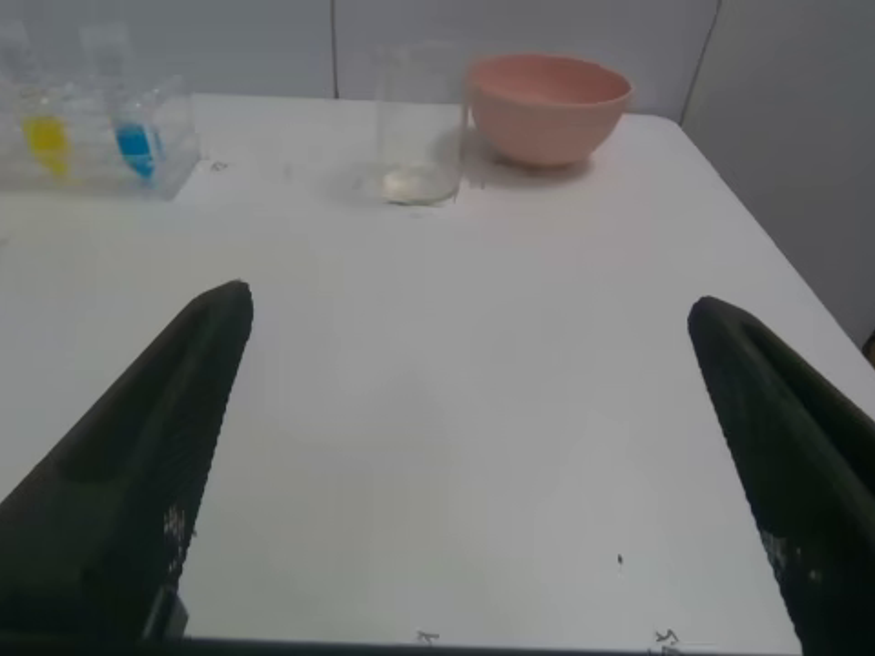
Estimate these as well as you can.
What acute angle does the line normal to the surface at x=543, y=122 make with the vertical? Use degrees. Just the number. 72
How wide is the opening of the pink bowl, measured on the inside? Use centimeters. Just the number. 14.2
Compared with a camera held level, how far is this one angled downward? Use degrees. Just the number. 39
